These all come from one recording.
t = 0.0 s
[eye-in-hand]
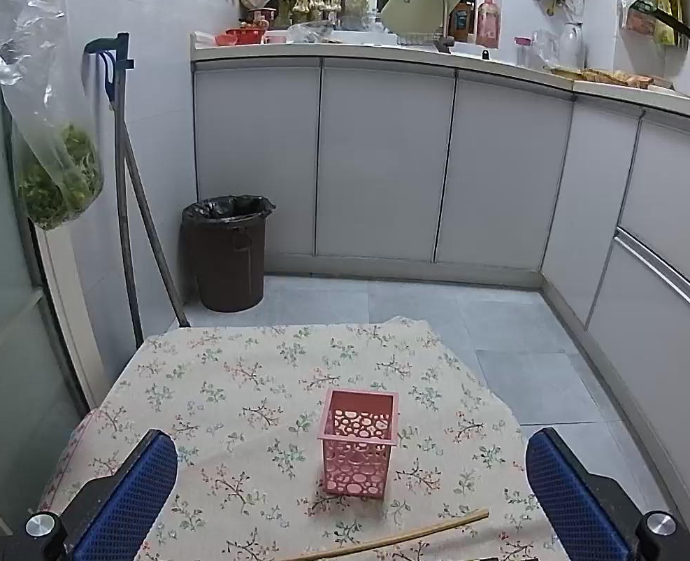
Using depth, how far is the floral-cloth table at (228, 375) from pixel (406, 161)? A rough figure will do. About 93 centimetres.
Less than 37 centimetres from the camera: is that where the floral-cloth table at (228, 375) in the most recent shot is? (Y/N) N.
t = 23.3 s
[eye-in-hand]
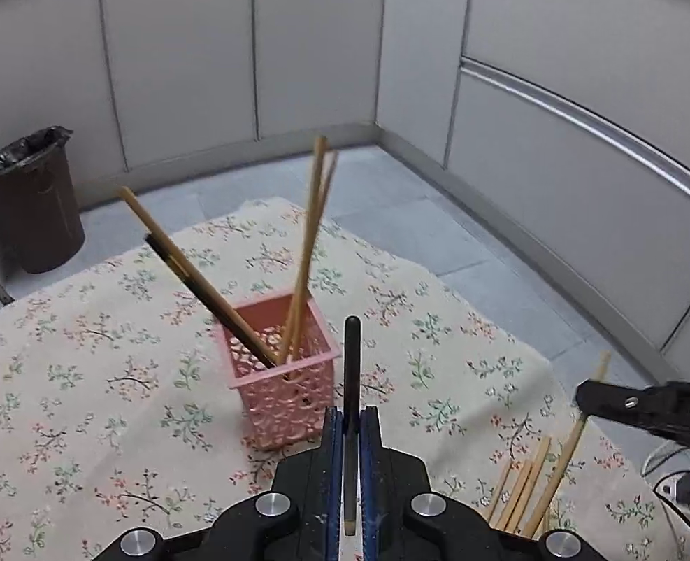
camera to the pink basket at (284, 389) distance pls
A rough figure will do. About 29 centimetres.
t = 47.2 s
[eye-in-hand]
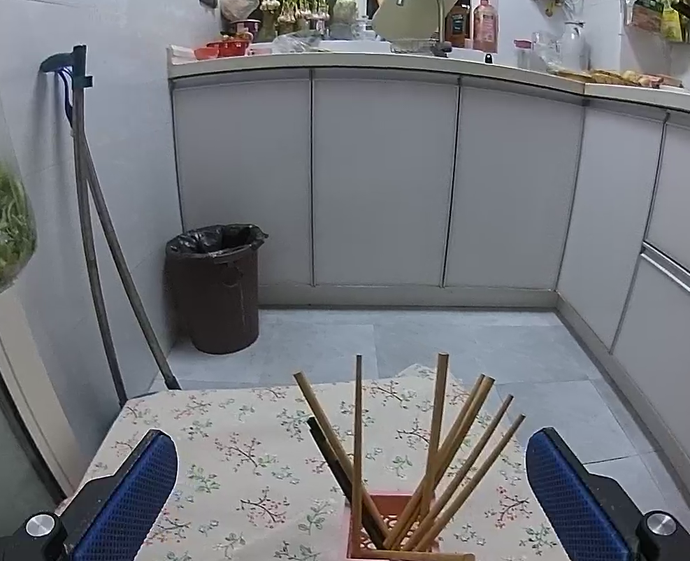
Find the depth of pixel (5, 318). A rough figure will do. About 36 centimetres.
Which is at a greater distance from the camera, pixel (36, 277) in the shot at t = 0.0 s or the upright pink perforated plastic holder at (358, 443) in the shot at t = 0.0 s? Pixel (36, 277) in the shot at t = 0.0 s.
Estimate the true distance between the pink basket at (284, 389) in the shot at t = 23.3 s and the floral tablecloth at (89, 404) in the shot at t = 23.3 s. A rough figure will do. About 21 centimetres.
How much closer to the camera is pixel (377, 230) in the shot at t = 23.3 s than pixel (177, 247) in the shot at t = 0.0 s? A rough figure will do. 18 centimetres.
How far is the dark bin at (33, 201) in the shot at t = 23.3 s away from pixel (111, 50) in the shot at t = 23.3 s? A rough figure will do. About 43 centimetres.
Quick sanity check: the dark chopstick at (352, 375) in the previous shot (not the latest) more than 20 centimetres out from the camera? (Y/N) N.
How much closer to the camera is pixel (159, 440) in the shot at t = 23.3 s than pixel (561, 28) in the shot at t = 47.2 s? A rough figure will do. 108 centimetres.
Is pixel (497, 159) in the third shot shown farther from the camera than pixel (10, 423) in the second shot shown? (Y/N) Y.
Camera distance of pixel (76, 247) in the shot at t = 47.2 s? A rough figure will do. About 69 centimetres.
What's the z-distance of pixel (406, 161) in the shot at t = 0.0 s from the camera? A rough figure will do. About 130 centimetres.
